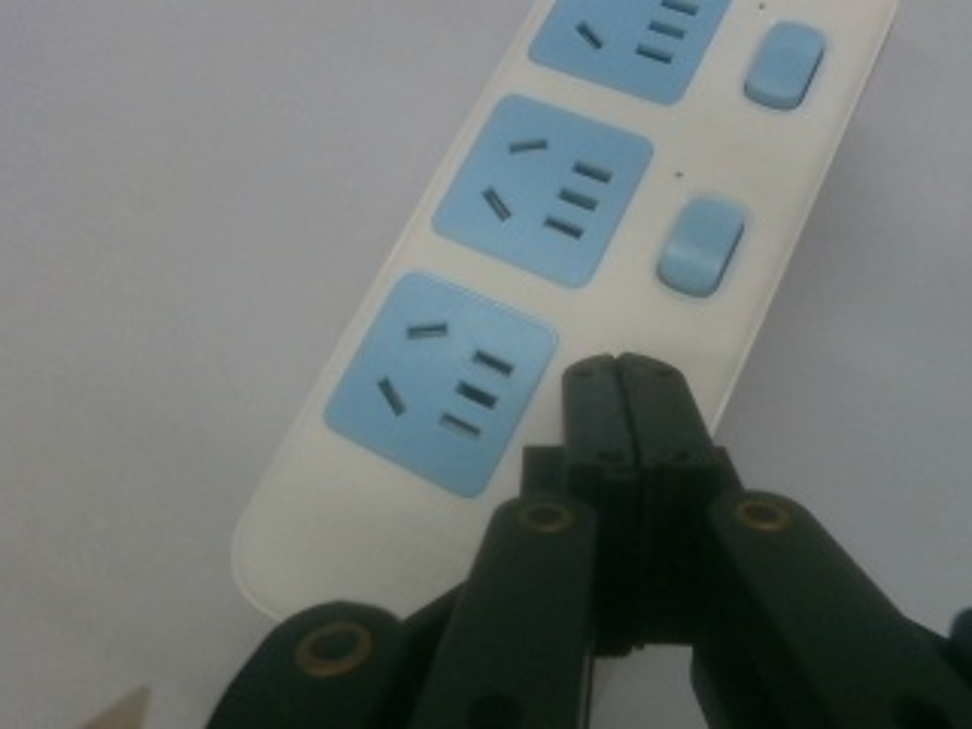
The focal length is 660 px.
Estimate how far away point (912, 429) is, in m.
0.160
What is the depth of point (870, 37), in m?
0.131
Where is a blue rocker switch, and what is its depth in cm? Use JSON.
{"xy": [703, 244], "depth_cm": 12.2}
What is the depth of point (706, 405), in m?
0.116
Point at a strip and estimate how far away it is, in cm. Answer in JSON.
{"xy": [372, 502], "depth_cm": 11.7}
